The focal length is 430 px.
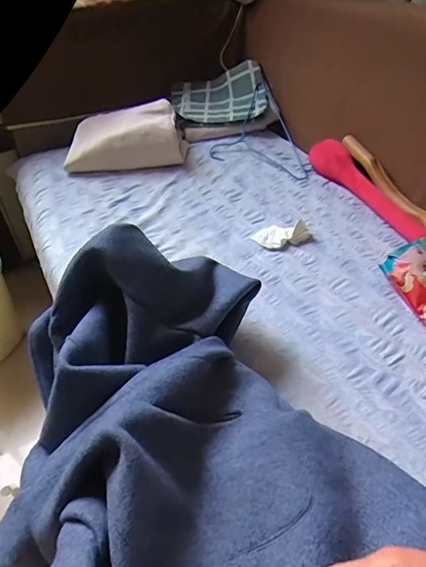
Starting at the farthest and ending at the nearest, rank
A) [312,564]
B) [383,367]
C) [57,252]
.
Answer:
[57,252] > [383,367] > [312,564]

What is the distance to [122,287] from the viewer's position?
1.772 ft

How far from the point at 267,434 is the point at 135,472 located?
0.468 feet

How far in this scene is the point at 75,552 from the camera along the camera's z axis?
32.7 cm

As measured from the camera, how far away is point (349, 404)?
0.556 m

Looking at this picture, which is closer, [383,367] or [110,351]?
[110,351]

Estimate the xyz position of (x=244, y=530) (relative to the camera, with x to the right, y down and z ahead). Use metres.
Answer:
(0.027, 0.216, 0.375)

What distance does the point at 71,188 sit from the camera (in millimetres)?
1027

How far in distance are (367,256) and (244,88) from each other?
69.0 cm

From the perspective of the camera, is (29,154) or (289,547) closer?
(289,547)

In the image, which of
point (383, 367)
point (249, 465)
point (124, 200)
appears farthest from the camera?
point (124, 200)

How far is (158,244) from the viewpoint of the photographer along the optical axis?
0.860m

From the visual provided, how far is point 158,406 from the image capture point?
0.415m

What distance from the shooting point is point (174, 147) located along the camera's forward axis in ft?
3.460

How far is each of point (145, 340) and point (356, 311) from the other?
0.350 m

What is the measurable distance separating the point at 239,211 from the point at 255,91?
0.450m

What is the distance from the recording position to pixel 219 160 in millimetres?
1114

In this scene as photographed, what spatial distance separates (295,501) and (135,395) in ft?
0.579

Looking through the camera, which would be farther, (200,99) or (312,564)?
(200,99)

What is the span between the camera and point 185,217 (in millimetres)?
935

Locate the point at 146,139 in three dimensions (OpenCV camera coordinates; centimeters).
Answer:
(-16.2, -35.2, 104.4)

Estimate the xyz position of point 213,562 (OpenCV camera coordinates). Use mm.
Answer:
(0, 235, 362)
